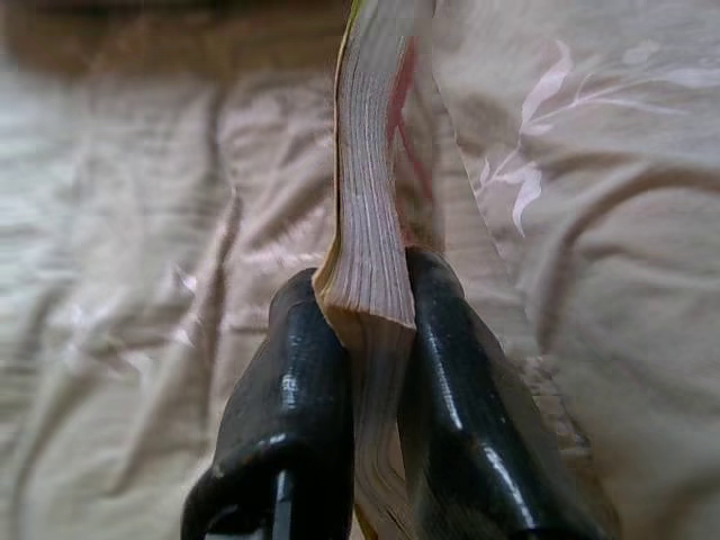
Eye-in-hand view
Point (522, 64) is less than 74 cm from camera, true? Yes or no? Yes.
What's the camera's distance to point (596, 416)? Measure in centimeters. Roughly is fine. 26 cm.
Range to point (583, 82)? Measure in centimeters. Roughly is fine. 31 cm.
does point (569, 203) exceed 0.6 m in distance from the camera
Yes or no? No.
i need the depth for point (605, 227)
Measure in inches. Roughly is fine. 11 in.
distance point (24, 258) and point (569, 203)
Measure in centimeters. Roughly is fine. 44 cm.
